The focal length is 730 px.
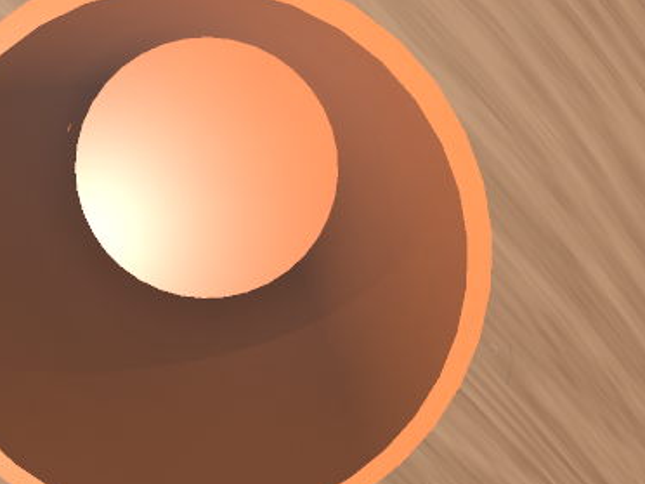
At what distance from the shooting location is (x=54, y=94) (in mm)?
118

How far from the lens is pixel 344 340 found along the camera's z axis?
12.2cm

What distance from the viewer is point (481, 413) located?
0.664 ft

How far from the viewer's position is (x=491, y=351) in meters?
0.198

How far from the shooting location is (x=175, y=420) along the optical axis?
0.114 metres

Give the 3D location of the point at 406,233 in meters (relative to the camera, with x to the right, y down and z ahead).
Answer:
(0.013, -0.001, 0.111)

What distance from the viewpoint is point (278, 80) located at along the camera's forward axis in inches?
6.73

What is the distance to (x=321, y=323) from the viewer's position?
0.136 meters

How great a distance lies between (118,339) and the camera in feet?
0.448
